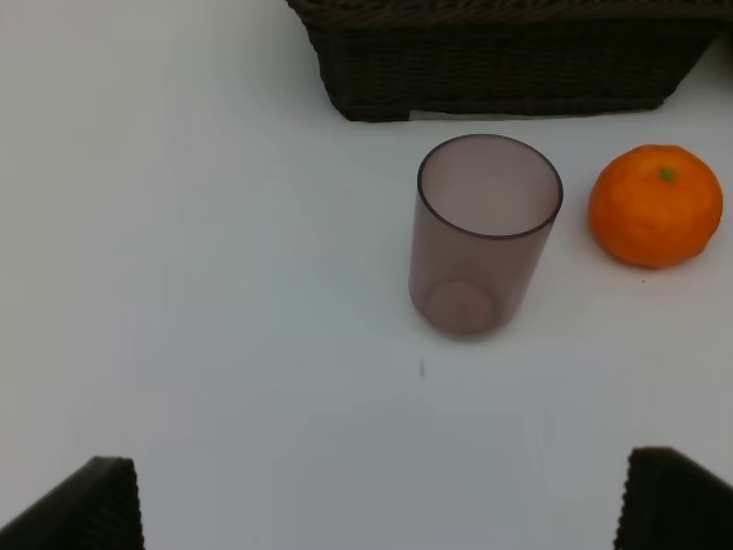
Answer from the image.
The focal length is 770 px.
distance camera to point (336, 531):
0.369 metres.
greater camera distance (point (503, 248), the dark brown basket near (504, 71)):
The dark brown basket near (504, 71).
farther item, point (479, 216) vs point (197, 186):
Point (197, 186).
